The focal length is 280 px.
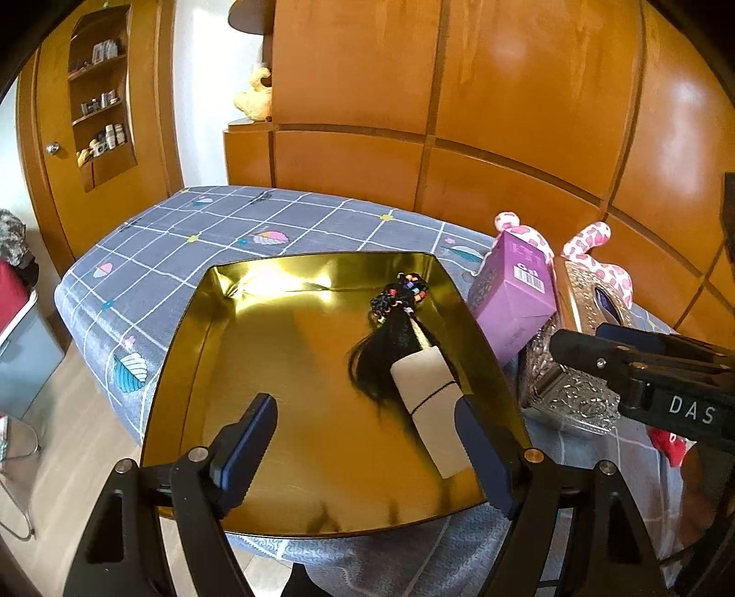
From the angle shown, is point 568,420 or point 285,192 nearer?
point 568,420

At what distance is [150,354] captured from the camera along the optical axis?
25.6 centimetres

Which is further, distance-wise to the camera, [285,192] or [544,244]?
[285,192]

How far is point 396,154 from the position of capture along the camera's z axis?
0.503 m

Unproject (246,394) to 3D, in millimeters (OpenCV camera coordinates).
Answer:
(-110, 68, 239)

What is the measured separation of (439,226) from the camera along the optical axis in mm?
500

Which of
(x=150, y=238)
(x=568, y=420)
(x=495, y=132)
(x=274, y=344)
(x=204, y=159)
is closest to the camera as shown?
(x=568, y=420)

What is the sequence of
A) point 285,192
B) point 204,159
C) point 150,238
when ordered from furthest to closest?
1. point 204,159
2. point 285,192
3. point 150,238

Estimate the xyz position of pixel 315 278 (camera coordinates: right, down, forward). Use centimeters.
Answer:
(-6.1, -5.2, 33.8)

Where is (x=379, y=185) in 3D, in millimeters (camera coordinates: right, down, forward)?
(30, -294, 564)

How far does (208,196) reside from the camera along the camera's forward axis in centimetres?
61.0

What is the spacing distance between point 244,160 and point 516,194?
693mm

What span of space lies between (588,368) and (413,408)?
13.9cm

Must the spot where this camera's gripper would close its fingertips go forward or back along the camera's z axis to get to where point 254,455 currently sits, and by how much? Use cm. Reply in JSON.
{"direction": "back", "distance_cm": 4.7}

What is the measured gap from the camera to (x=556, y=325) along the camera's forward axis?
0.207 meters

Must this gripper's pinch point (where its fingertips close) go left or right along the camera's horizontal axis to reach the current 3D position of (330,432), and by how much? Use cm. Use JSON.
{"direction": "left", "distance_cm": 2.8}

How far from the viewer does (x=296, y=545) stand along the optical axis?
5.92 inches

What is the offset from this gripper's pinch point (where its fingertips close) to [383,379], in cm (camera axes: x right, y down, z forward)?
(1.7, 2.0, 12.8)

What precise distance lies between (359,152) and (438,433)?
0.561 meters

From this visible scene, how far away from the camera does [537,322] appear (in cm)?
22.4

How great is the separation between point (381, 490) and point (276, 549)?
0.094m

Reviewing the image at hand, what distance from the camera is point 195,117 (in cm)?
110.4

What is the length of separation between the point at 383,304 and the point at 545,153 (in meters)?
0.436

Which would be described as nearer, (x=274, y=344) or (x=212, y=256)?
(x=274, y=344)

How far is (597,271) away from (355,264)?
31.1cm

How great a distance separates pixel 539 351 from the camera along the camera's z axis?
22.7cm

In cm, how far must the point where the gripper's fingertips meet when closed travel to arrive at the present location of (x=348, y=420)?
11.0
